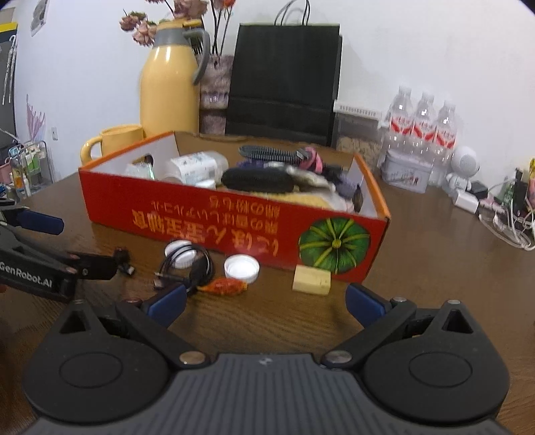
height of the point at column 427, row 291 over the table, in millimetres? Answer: 0 millimeters
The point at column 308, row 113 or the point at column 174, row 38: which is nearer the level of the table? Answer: the point at column 308, row 113
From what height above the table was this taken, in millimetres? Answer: 151 millimeters
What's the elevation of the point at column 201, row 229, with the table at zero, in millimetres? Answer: 30 millimeters
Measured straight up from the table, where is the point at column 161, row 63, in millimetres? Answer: 207 millimeters
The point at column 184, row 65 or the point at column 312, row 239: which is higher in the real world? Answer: the point at column 184, row 65
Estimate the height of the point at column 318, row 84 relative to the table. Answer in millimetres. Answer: 176 millimeters
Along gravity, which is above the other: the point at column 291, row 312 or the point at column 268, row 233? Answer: the point at column 268, row 233
